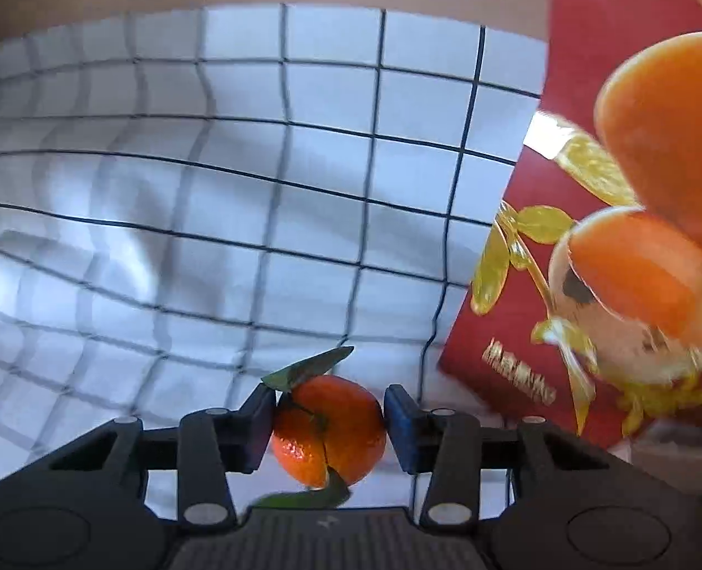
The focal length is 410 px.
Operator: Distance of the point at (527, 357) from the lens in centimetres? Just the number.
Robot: 17.0
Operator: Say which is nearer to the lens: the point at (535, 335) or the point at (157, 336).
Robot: point at (535, 335)
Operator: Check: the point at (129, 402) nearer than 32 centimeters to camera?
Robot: yep
